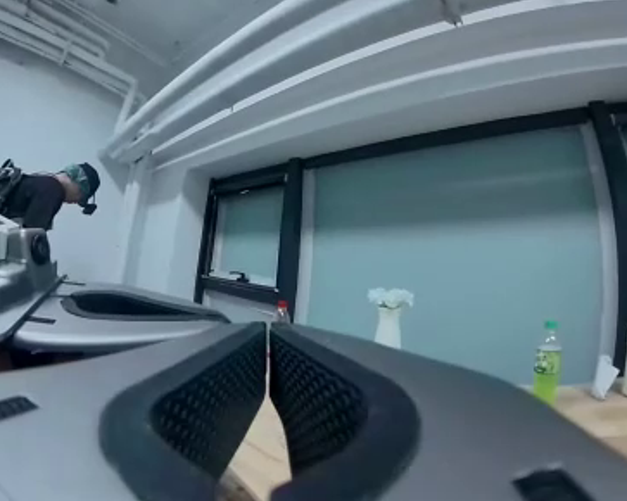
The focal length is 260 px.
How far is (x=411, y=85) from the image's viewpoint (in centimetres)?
101.5

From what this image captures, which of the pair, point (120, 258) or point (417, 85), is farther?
point (120, 258)

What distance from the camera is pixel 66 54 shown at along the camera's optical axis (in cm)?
123.9

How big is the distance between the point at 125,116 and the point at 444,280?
2826 millimetres

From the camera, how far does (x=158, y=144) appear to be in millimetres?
1732

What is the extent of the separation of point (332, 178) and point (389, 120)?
0.55 m

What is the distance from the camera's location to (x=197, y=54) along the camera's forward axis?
72.88 inches

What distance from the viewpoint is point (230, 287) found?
6.101 feet

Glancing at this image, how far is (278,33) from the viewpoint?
2.650ft

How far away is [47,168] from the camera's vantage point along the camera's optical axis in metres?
1.47

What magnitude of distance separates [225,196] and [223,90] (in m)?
1.02

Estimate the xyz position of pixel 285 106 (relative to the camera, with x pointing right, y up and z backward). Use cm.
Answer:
(-14.4, 83.0, -133.9)

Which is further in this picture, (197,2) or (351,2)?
(197,2)

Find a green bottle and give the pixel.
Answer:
(548, 358)

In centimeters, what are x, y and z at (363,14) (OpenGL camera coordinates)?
(23.0, 87.9, -74.3)

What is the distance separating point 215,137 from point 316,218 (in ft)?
3.19

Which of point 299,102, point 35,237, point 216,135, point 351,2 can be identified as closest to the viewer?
point 35,237

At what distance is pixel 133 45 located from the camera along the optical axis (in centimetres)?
170.8
